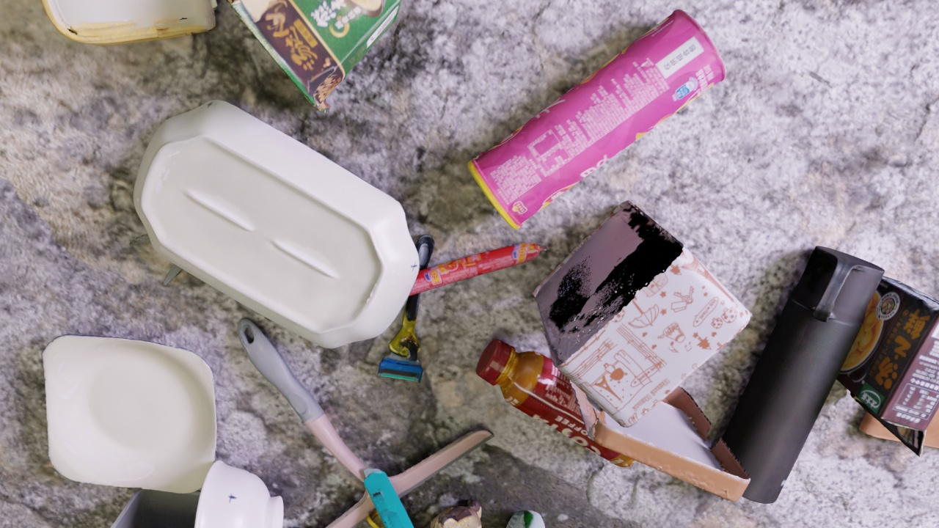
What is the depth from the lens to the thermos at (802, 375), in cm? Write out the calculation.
Edges: (858, 258), (743, 496)
Real size across the line of sight ≈ 24.7 cm
Apparent size = √((858 - 743)² + (496 - 258)²) = 264 px
Focal length ≈ 670 px
Depth = focal length × real size / apparent size = 670 × 24.7 / 264 = 62.7 cm
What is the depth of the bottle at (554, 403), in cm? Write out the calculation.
Edges: (476, 366), (634, 461)
Real size across the line of sight ≈ 17.6 cm
Apparent size = √((634 - 476)² + (461 - 366)²) = 184 px
Depth = focal length × real size / apparent size = 670 × 17.6 / 184 = 64.1 cm
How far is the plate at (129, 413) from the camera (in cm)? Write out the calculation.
Edges: (46, 413), (216, 413)
Real size across the line of sight ≈ 16.6 cm
Apparent size = 216 - 46 = 170 px
Depth = focal length × real size / apparent size = 670 × 16.6 / 170 = 65.4 cm
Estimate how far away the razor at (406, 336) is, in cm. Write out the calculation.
Edges: (427, 235), (398, 379)
Real size across the line of sight ≈ 13.8 cm
Apparent size = √((427 - 398)² + (379 - 235)²) = 147 px
Depth = focal length × real size / apparent size = 670 × 13.8 / 147 = 62.9 cm
